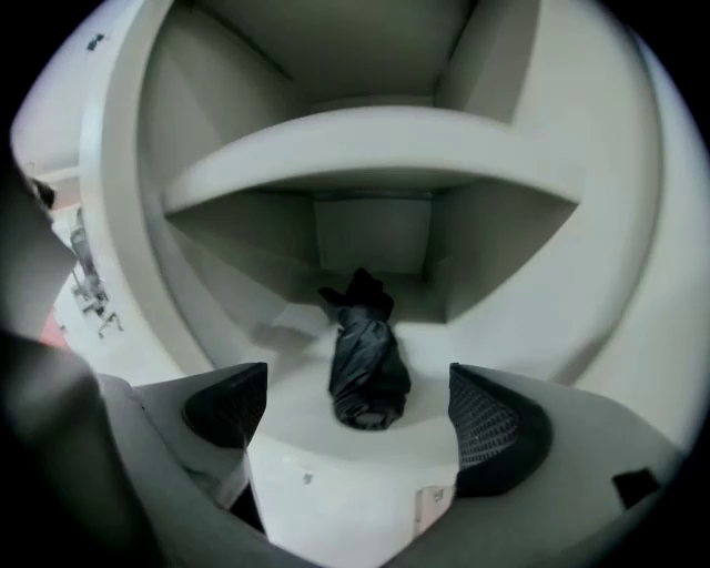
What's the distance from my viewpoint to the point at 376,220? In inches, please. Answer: 15.0 inches
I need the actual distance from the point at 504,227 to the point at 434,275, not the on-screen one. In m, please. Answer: 0.212 meters
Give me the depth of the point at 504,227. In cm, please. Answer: 11.2 centimeters
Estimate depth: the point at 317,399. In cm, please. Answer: 15.7 centimeters
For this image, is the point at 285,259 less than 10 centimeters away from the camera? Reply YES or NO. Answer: NO
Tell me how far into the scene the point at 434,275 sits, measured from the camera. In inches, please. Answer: 12.6 inches
